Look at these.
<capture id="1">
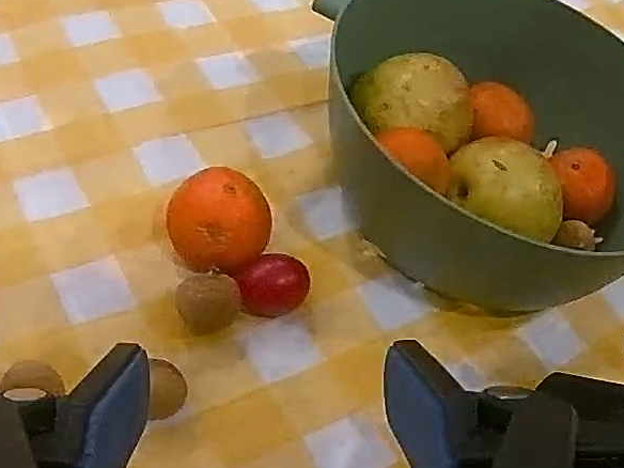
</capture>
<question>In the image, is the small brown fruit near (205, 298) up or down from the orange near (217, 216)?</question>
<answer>down</answer>
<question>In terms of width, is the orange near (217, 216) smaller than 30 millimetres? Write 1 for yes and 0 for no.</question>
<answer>0</answer>
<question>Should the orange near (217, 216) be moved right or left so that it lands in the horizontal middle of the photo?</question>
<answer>right</answer>
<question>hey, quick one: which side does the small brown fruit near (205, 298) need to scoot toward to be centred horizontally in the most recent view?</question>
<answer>right</answer>
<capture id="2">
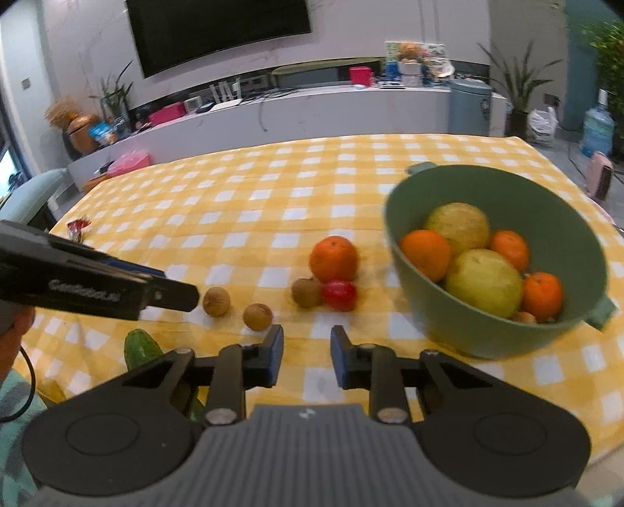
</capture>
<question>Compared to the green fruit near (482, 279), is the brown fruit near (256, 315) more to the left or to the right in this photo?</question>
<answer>left</answer>
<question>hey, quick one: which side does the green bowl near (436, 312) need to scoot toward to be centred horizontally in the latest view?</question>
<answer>left</answer>
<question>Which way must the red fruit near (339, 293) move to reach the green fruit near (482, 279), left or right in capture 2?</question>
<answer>right</answer>
